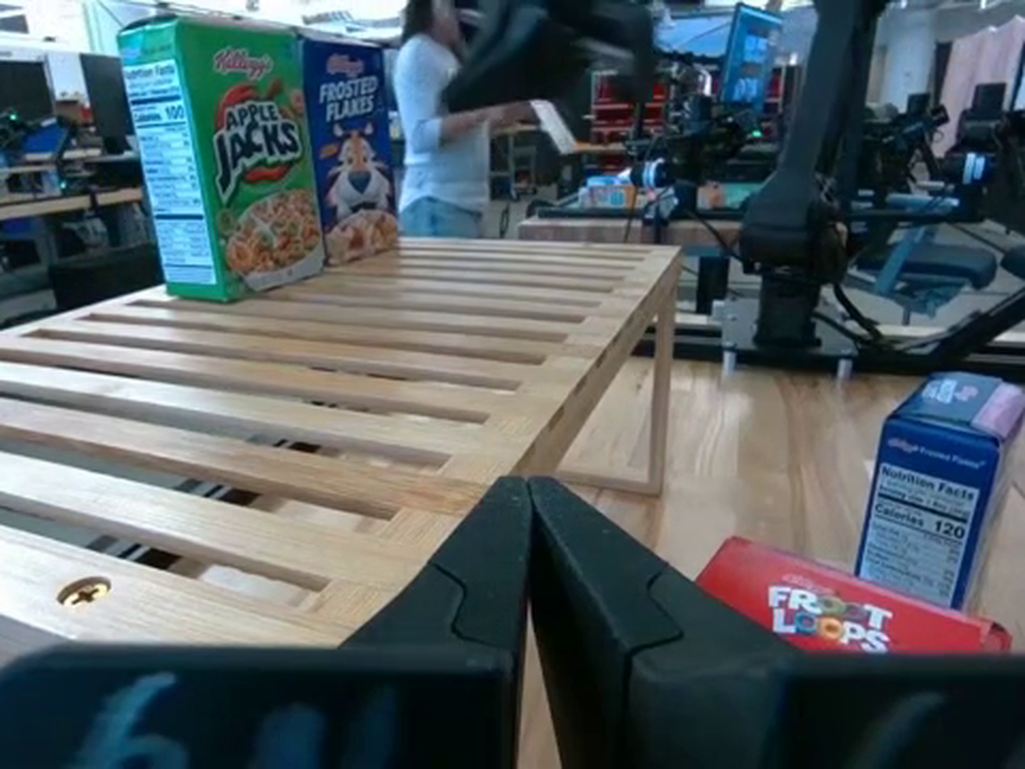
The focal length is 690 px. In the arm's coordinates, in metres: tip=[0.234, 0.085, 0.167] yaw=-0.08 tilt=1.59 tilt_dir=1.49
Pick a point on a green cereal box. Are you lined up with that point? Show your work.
Green cereal box: pixel (212, 71)
Where the gripper would land if it went straight down: (536, 584)
Gap right in the image ≈ -0.118 m
Gap up in the image ≈ 0.230 m
Image right, in the arm's axes = (cos(yaw), sin(yaw)) = (cos(-0.08), sin(-0.08)) = (0.997, -0.080)
Image up, in the arm's axes = (-sin(yaw), cos(yaw)) = (0.080, 0.997)
Move = gap right · image right + gap up · image up = -0.118 · (0.997, -0.080) + 0.230 · (0.080, 0.997) = (-0.099, 0.239) m
Goal = tip + move = (0.234, 0.085) + (-0.099, 0.239) = (0.135, 0.324) m
Distance to move = √((-0.099)² + 0.239²) = 0.259 m
Lined up (within 0.02 m)? 0.259 ≥ 0.02, so no
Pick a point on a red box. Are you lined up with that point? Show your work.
Red box: pixel (833, 611)
Where the gripper would land if it went straight down: (536, 584)
Gap right in the image ≈ 0.079 m
Gap up in the image ≈ 0.050 m (measured parallel to the ground, though from here the point appears below the landing spot)
Image right, in the arm's axes = (cos(yaw), sin(yaw)) = (cos(-0.08), sin(-0.08)) = (0.997, -0.080)
Image up, in the arm's axes = (-sin(yaw), cos(yaw)) = (0.080, 0.997)
Move = gap right · image right + gap up · image up = 0.079 · (0.997, -0.080) + 0.050 · (0.080, 0.997) = (0.083, 0.044) m
Goal = tip + move = (0.234, 0.085) + (0.083, 0.044) = (0.317, 0.129) m
Distance to move = √(0.083² + 0.044²) = 0.094 m
Lined up (within 0.02 m)? 0.094 ≥ 0.02, so no
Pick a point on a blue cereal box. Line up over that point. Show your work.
Blue cereal box: pixel (951, 428)
Where the gripper would land if it went straight down: (536, 584)
Gap right in the image ≈ 0.183 m
Gap up in the image ≈ 0.162 m
Image right, in the arm's axes = (cos(yaw), sin(yaw)) = (cos(-0.08), sin(-0.08)) = (0.997, -0.080)
Image up, in the arm's axes = (-sin(yaw), cos(yaw)) = (0.080, 0.997)
Move = gap right · image right + gap up · image up = 0.183 · (0.997, -0.080) + 0.162 · (0.080, 0.997) = (0.195, 0.147) m
Goal = tip + move = (0.234, 0.085) + (0.195, 0.147) = (0.429, 0.232) m
Distance to move = √(0.195² + 0.147²) = 0.244 m
Lined up before the move (within 0.02 m)? 0.244 ≥ 0.02, so no
